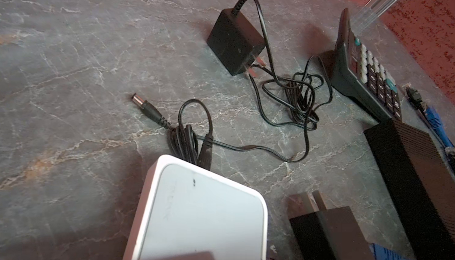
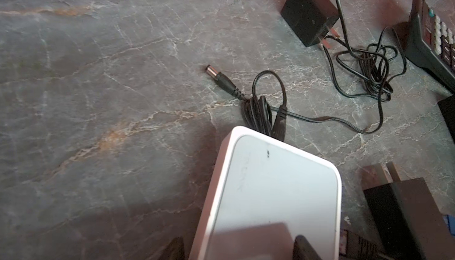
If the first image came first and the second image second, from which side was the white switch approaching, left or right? left
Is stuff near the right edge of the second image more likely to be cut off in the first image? no
